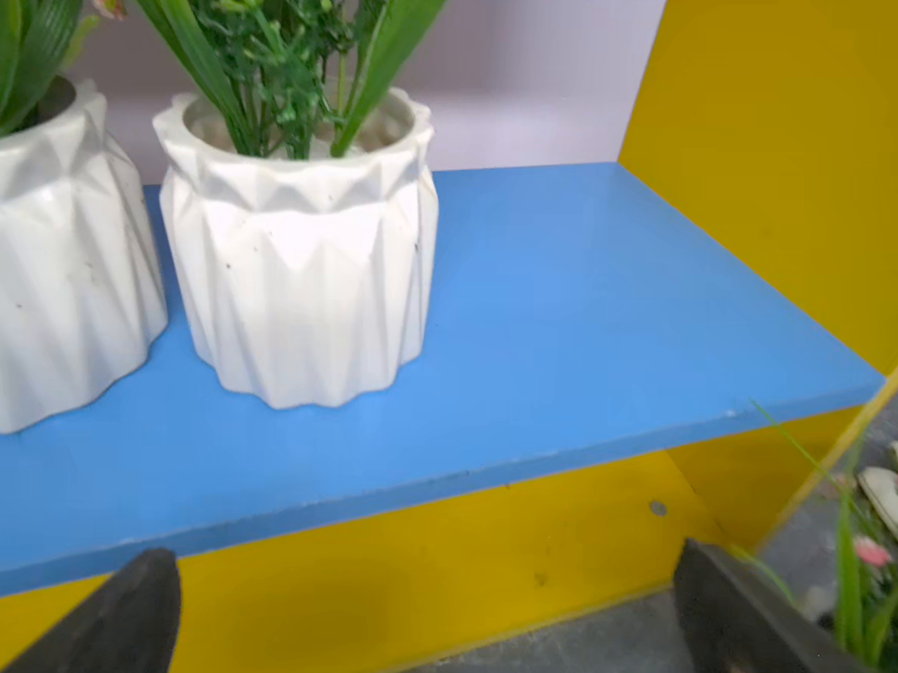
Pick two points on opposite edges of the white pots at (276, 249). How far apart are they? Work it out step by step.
True span ≈ 8.2 cm
Opposite edges: (171, 254), (435, 242)
Apparent span = sqrt((435 - 171)^2 + (254 - 242)^2) = 264 px
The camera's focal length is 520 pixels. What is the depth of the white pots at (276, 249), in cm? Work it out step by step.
Distance = focal length * true span / apparent span = 520 * 8.2 / 264 = 16.2 cm
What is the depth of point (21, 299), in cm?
13.8
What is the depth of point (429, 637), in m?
0.250
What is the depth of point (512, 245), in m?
0.268
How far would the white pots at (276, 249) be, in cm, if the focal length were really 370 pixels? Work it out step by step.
Distance = focal length * true span / apparent span = 370 * 8.2 / 264 = 11.5 cm
